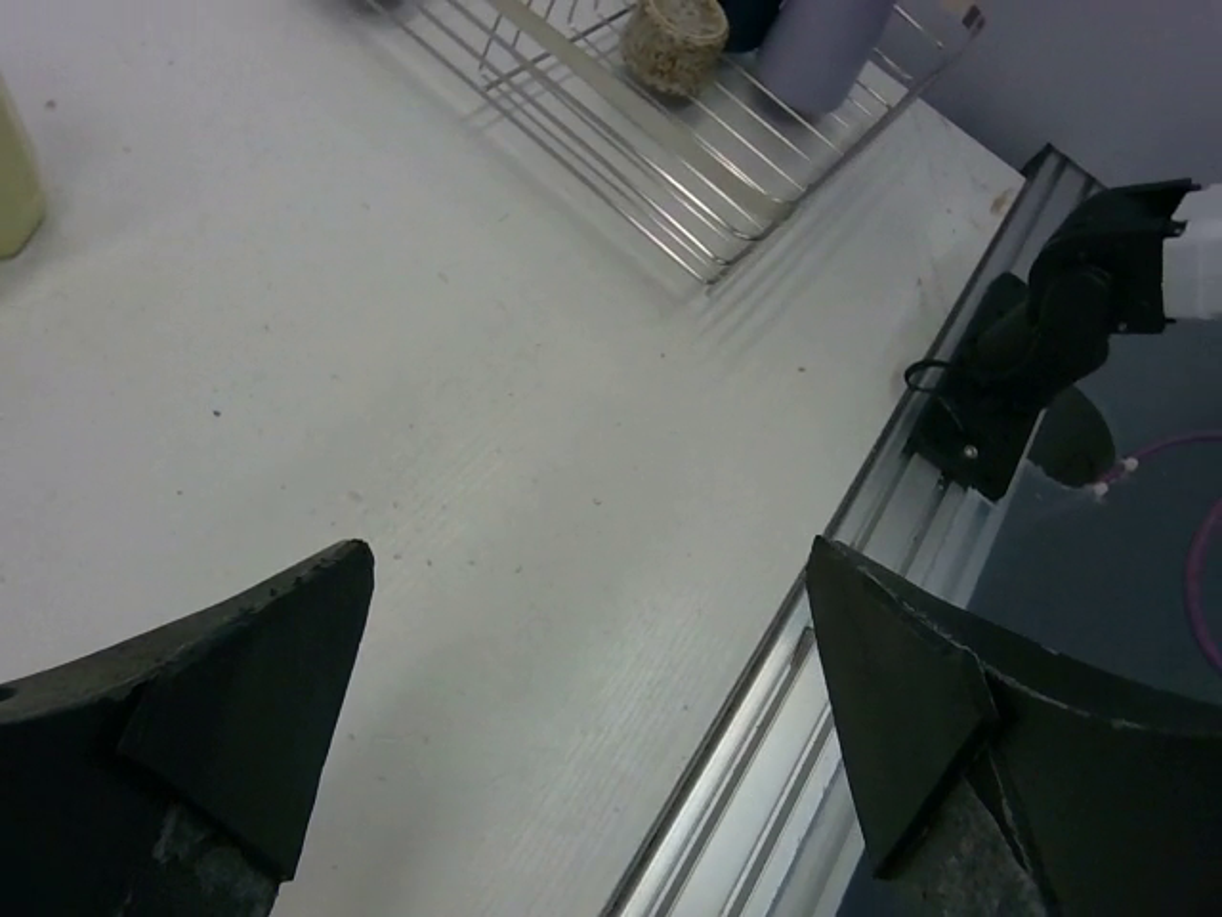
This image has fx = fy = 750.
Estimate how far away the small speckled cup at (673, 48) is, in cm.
52.0
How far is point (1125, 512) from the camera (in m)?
0.522
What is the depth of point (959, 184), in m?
0.625
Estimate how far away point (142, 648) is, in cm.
9.2
